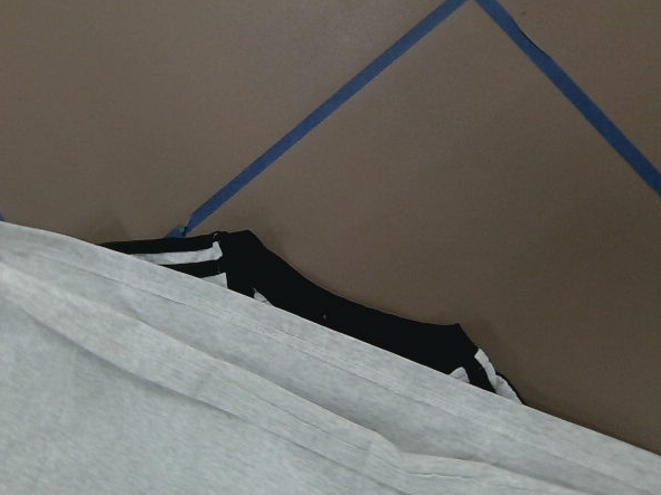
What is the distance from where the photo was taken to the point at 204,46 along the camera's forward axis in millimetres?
396

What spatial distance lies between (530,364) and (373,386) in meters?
0.099

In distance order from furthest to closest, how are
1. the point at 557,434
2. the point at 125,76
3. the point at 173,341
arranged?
the point at 125,76 > the point at 173,341 > the point at 557,434

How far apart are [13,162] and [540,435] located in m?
0.444

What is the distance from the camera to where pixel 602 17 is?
33.2cm

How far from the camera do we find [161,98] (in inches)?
15.76

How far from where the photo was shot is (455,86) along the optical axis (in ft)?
1.144

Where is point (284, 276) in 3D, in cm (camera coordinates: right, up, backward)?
(-3.2, -2.0, -35.9)

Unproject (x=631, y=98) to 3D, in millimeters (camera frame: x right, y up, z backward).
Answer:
(187, 93, -322)

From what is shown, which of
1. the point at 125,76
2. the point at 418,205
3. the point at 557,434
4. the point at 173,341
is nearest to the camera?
the point at 557,434

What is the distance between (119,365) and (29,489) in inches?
4.64

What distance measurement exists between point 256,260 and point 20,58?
0.916 ft

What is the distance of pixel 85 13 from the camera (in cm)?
42.4

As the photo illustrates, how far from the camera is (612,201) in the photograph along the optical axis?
31.8 cm

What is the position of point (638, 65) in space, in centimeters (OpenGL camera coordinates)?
(19.2, 11.4, -32.3)

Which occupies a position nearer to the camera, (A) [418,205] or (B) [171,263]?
(A) [418,205]

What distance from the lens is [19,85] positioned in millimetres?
435

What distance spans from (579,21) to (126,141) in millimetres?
333

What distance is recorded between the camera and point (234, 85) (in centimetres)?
38.7

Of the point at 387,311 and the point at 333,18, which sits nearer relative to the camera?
the point at 387,311

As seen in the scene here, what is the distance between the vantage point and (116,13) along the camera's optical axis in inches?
16.38

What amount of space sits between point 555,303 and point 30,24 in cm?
46.8
